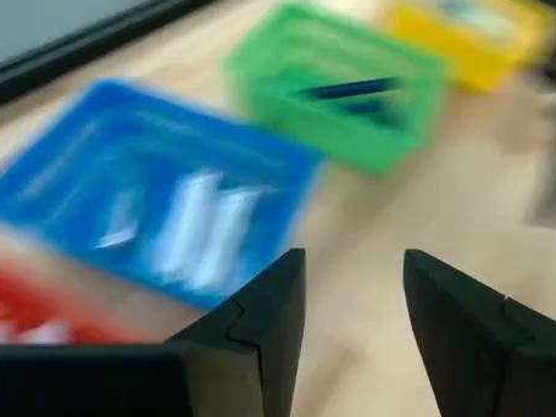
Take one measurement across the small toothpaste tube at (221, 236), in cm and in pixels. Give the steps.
Actual size ≈ 2.1 cm
Edge pixels: (210, 232), (240, 244)
Size in the image = √((240 - 210)² + (244 - 232)²) = 32 px
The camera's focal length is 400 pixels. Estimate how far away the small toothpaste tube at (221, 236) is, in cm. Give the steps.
Depth = focal length × actual size / size in the image = 400 × 2.1 / 32 = 26.2 cm
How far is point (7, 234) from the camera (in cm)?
24.6
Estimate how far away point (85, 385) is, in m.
0.035
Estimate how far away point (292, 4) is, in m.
0.335
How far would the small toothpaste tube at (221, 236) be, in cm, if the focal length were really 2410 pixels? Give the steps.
Depth = focal length × actual size / size in the image = 2410 × 2.1 / 32 = 158.2 cm
